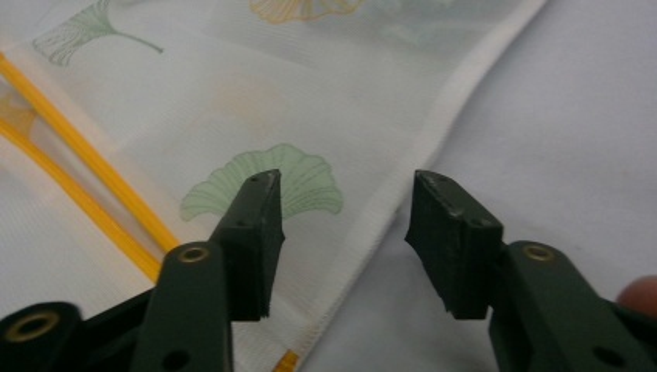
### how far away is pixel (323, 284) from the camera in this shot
0.108 m.

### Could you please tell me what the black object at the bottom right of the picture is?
A gripper finger

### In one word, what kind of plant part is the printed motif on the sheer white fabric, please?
Leaf

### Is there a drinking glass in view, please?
No, there isn't.

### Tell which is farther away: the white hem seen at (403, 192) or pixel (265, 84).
Pixel (265, 84).

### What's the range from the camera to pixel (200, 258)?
0.071 m.

